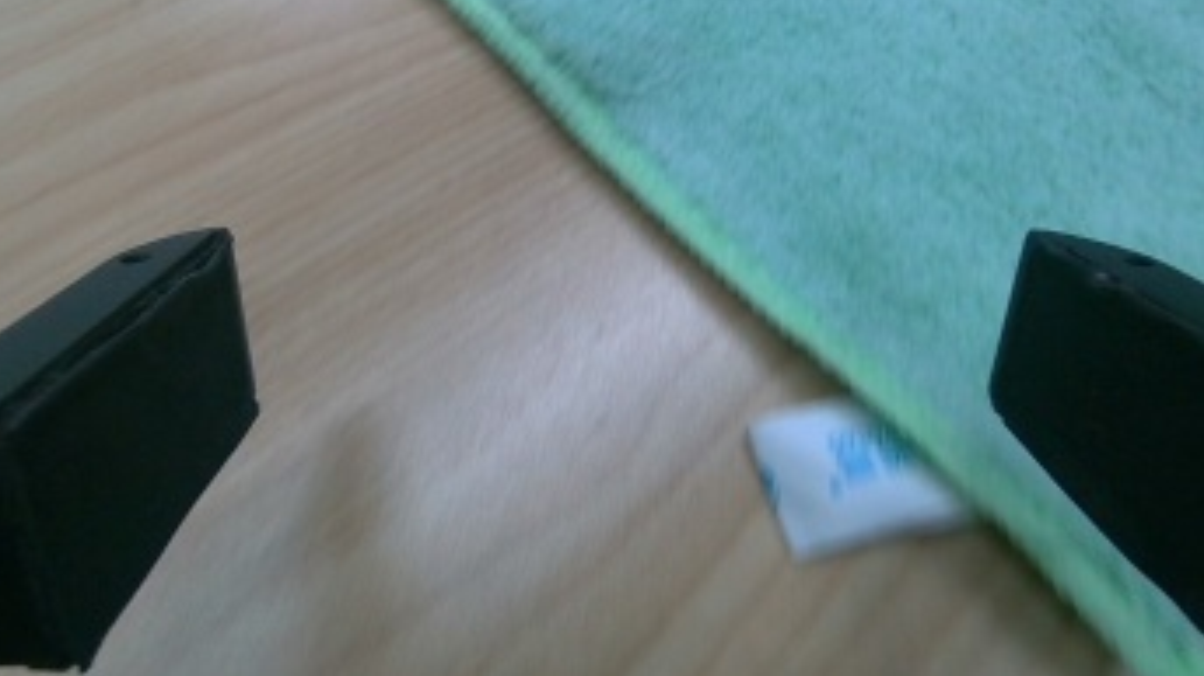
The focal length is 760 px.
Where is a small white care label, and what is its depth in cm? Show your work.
Location: (855, 492)
Edges: (843, 399), (873, 540)
Size in the image = sqrt((873 - 843)^2 + (540 - 399)^2) = 144 px
Physical size ≈ 2.1 cm
Distance = focal length * physical size / size in the image = 760 * 2.1 / 144 = 11.1 cm
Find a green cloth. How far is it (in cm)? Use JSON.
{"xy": [897, 54], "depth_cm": 15.6}
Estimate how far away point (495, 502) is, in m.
0.115
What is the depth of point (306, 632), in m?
0.107
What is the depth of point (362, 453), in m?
0.118
